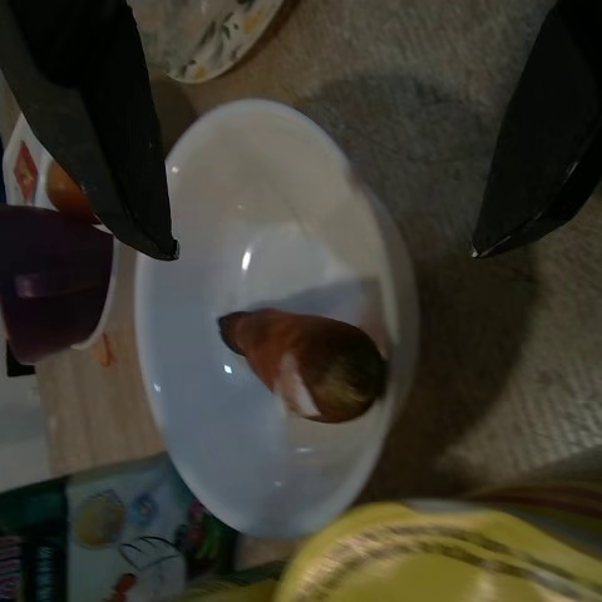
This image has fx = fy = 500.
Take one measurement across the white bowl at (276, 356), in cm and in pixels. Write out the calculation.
Actual size ≈ 14.6 cm
Opposite edges: (276, 103), (276, 536)
Apparent size = 536 - 103 = 433 px
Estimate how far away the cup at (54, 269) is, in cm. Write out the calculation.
Actual size ≈ 8.3 cm
Opposite edges: (47, 210), (64, 349)
Apparent size = √((64 - 47)² + (349 - 210)²) = 140 px
Depth = focal length · actual size / apparent size = 500 · 8.3 / 140 = 29.6 cm
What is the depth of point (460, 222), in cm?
17.0
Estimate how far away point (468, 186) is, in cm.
16.7
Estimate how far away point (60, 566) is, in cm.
22.0
